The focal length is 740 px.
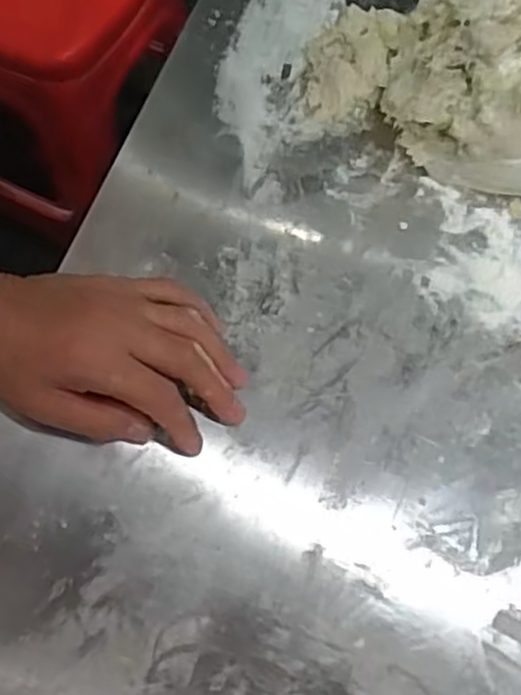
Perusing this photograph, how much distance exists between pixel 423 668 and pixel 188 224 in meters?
0.285

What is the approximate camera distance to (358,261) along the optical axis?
1.540 feet

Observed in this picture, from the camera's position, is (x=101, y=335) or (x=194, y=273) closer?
(x=101, y=335)

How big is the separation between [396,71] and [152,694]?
39.3 centimetres

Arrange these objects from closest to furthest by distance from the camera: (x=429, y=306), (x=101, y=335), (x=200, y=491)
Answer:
(x=101, y=335) < (x=200, y=491) < (x=429, y=306)

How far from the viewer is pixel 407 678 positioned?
0.406 metres

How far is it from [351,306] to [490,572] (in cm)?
16.5

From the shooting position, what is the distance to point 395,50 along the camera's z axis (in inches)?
19.85

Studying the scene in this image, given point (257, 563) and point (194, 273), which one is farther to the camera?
point (194, 273)

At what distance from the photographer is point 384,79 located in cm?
49.3

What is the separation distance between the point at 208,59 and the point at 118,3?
1.881 feet

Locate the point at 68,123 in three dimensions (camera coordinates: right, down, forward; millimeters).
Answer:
(-245, -287, 913)

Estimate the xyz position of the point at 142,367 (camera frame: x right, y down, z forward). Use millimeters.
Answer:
(-62, 9, 387)

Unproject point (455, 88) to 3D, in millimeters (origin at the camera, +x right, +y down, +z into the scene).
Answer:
(121, -162, 459)

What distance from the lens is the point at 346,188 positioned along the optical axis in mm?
488

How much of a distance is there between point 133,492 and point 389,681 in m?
0.164

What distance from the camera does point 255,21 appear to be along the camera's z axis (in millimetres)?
525

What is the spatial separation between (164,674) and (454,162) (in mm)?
344

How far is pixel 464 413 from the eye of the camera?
453 millimetres

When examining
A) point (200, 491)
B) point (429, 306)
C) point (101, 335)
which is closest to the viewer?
point (101, 335)

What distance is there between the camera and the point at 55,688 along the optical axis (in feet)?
1.270

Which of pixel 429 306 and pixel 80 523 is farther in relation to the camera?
pixel 429 306

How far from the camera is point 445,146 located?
0.481 m
